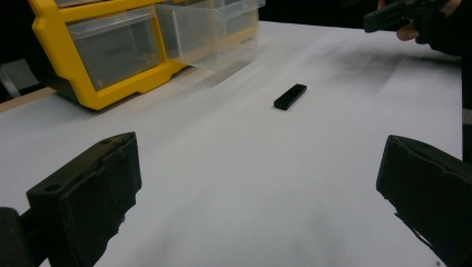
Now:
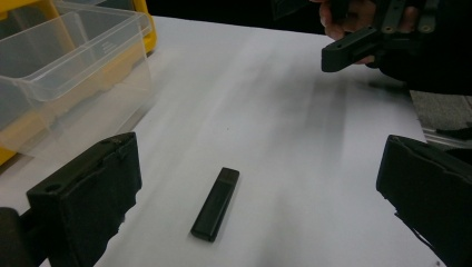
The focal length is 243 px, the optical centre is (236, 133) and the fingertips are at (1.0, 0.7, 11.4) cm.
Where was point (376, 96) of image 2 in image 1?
[423, 65]
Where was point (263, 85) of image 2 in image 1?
[331, 56]
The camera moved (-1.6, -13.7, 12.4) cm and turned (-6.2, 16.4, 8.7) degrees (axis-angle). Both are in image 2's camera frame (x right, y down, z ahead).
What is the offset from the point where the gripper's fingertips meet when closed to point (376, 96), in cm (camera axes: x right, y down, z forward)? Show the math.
Same point in image 1: (423, 65)
Lens distortion: small
Without the rotation = (423, 65) rotated by (6.2, -16.4, -8.7) degrees = (323, 28)
Disparity in y = 28 - 96 = -68 px
Pixels from centre = 28 - 133 = -105 px
Depth = (focal length * move down - pixels from centre * move ahead) / disparity = (243 * (-13.7) - (-105) * 12.4) / (-68) = (-3329.1 - (-1302)) / (-68) = -2027.1 / (-68) = 29.8 cm
Right of the camera: about 17.4 cm
Down from the camera: about -4.7 cm
Offset = (right, down, depth) - fingertips = (17.4, -4.7, 29.8) - (1.0, 0.7, 11.4) = (16.4, -5.4, 18.4) cm
If I closed now, would that point be between the fingertips? no
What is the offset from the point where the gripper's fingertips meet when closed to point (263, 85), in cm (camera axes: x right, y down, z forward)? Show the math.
Same point in image 1: (331, 56)
Lens distortion: small
Without the rotation = (331, 56) rotated by (6.2, -16.4, -8.7) degrees = (245, 23)
Disparity in y = 23 - 85 = -62 px
Pixels from centre = 23 - 133 = -110 px
Depth = (focal length * move down - pixels from centre * move ahead) / disparity = (243 * (-13.7) - (-110) * 12.4) / (-62) = (-3329.1 - (-1364)) / (-62) = -1965.1 / (-62) = 31.7 cm
Right of the camera = (x - centre x) * depth / focal length = (263 - 236) * 31.7 / 243 = 3.5 cm
Down from the camera = (y - centre y) * depth / focal length = (85 - 133) * 31.7 / 243 = -6.3 cm
Offset = (right, down, depth) - fingertips = (3.5, -6.3, 31.7) - (1.0, 0.7, 11.4) = (2.5, -7.0, 20.3) cm
If I closed now, would that point be between the fingertips? no
